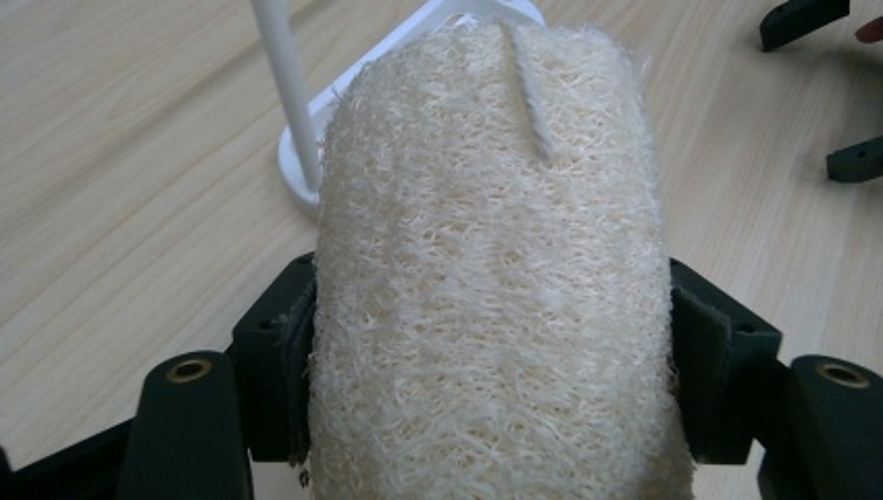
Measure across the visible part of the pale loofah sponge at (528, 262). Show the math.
Actual size ~ 5.8 cm
Endpoints: (317, 262), (667, 262)
Size in pixels = 667 - 317 = 350 px
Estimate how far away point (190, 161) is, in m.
0.200
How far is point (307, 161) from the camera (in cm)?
16.5
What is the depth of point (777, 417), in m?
0.065
